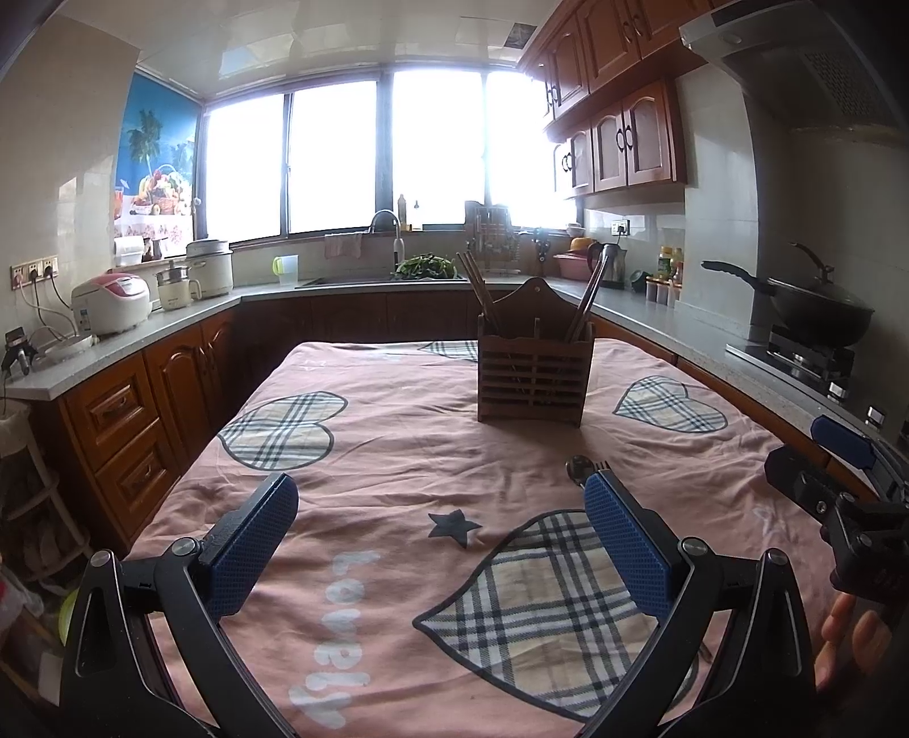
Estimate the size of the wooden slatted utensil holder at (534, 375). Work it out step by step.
True size: about 18.9 cm
Edge pixels: (532, 418), (538, 278)
Size in pixels = sqrt((538 - 532)^2 + (418 - 278)^2) = 140 px
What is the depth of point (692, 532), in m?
0.235
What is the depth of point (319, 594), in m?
0.207
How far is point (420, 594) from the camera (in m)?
0.213
